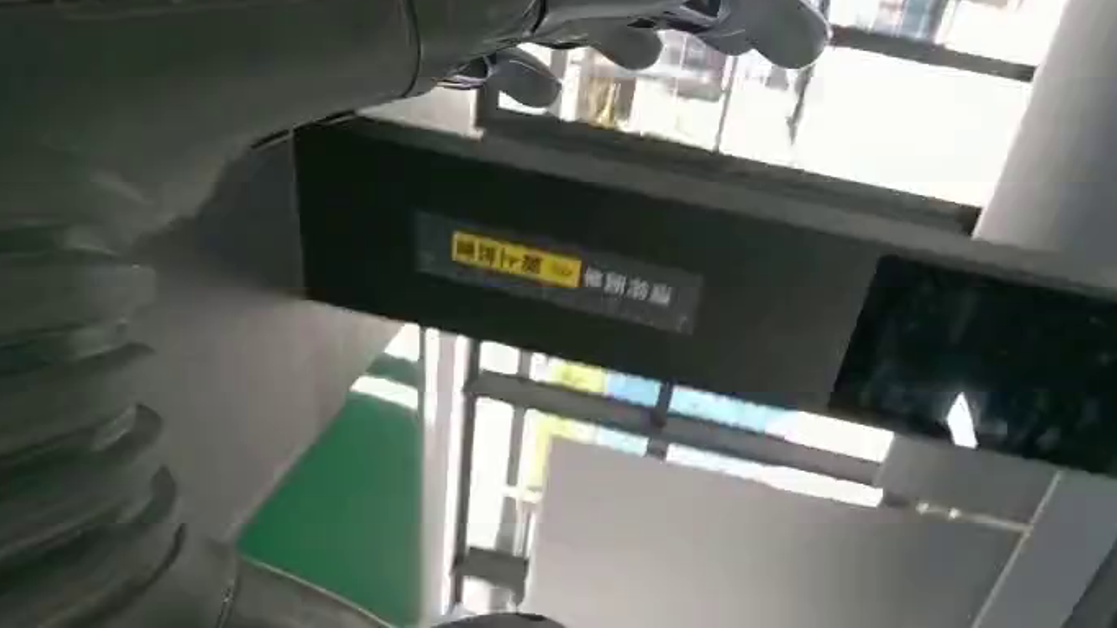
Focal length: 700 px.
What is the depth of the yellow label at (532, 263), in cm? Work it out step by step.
True span ≈ 9.6 cm
Opposite edges: (453, 245), (580, 275)
Apparent span = √((580 − 453)² + (275 − 245)²) = 130 px
Distance = focal length × true span / apparent span = 700 × 9.6 / 130 = 51.7 cm
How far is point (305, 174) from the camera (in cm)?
51.0
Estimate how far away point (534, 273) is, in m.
0.506
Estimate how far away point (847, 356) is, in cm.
48.7
